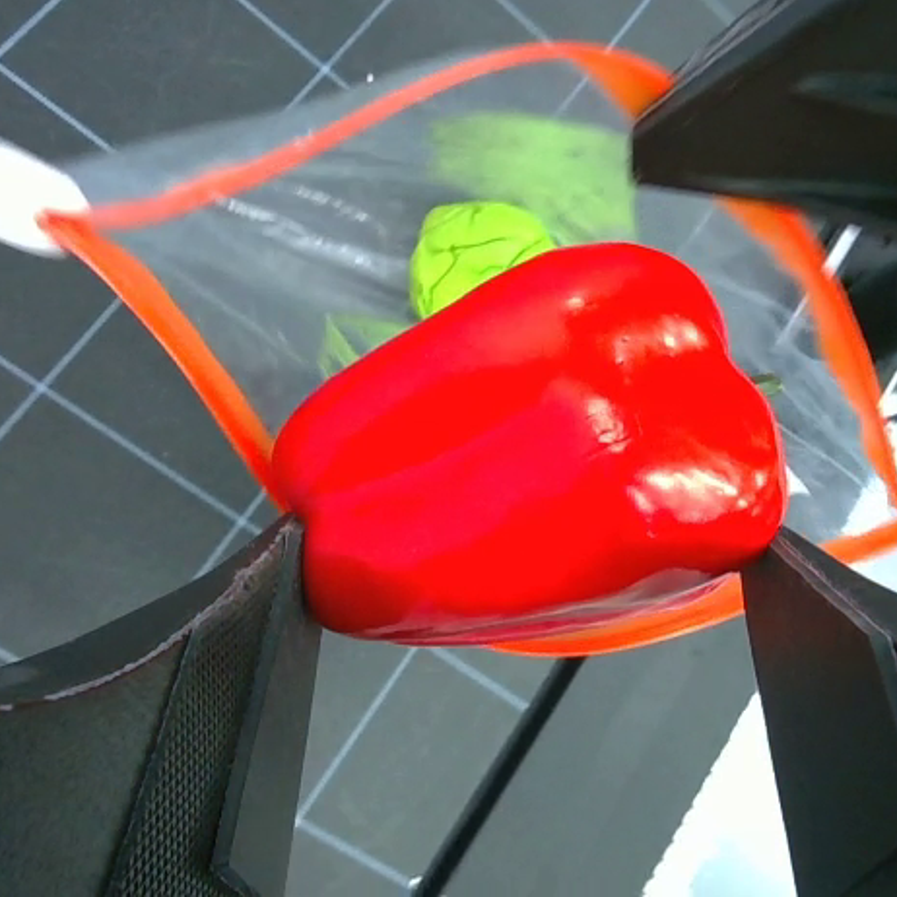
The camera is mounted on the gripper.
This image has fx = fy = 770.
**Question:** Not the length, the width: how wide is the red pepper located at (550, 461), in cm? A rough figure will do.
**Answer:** ~8 centimetres

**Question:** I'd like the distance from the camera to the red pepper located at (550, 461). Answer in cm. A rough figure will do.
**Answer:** ~11 centimetres

